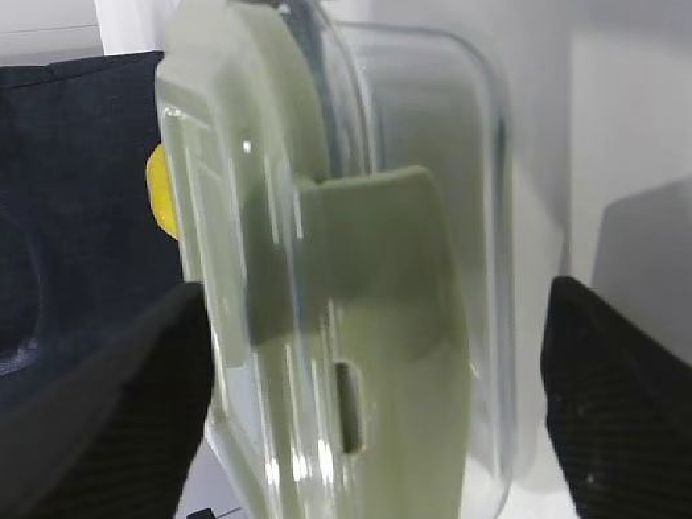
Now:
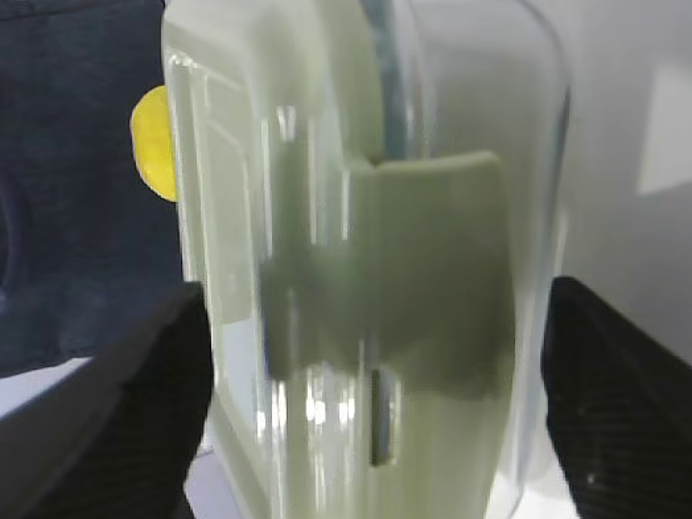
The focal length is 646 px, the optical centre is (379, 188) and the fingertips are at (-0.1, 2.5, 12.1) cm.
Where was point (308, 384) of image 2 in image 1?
[284, 384]
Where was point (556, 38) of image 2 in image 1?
[487, 68]
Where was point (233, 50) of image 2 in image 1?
[204, 99]
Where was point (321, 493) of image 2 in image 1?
[304, 483]
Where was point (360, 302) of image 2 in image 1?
[318, 305]
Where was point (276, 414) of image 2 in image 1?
[263, 415]
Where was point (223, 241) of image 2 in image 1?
[218, 271]
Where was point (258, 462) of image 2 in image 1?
[256, 465]
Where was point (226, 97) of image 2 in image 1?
[206, 136]
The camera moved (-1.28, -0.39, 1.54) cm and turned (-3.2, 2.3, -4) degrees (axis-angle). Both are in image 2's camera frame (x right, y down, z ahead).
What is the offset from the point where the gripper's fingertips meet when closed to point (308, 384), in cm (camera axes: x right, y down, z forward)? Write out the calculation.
Match in image 1: (284, 384)
Lens distortion: small
With the camera's turn undone = (284, 384) rotated by (3.2, -2.3, 4) degrees = (247, 339)
Disparity in x = 247 - 308 = -61 px
Pixels from centre = 247 - 379 = -132 px
Depth = (focal length × move right - pixels from centre × move ahead) / disparity = (646 × (-1.28) - (-132) × 1.54) / (-61) = (-826.88 - (-203.28)) / (-61) = -623.6 / (-61) = 10.2 cm
Right of the camera = (x - centre x) × depth / focal length = (308 - 379) × 10.2 / 646 = -1.1 cm
Down from the camera = (y - centre y) × depth / focal length = (384 - 188) × 10.2 / 646 = 3.1 cm
Offset = (right, down, depth) - fingertips = (-1.1, 3.1, 10.2) - (-0.1, 2.5, 12.1) = (-1.0, 0.6, -1.9) cm
Is that point where the fingertips would close? yes
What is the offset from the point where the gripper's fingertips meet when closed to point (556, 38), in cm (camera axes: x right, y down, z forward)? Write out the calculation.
Match in image 1: (487, 68)
Lens distortion: small
With the camera's turn undone = (487, 68) rotated by (3.2, -2.3, 4) degrees = (471, 38)
Disparity in x = 471 - 556 = -85 px
Pixels from centre = 471 - 379 = 92 px
Depth = (focal length × move right - pixels from centre × move ahead) / disparity = (646 × (-1.28) - 92 × 1.54) / (-85) = (-826.88 - 141.68) / (-85) = -968.56 / (-85) = 11.4 cm
Right of the camera = (x - centre x) × depth / focal length = (556 - 379) × 11.4 / 646 = 3.1 cm
Down from the camera = (y - centre y) × depth / focal length = (38 - 188) × 11.4 / 646 = -2.6 cm
Offset = (right, down, depth) - fingertips = (3.1, -2.6, 11.4) - (-0.1, 2.5, 12.1) = (3.2, -5.1, -0.7) cm
Is that point where the fingertips would close? no
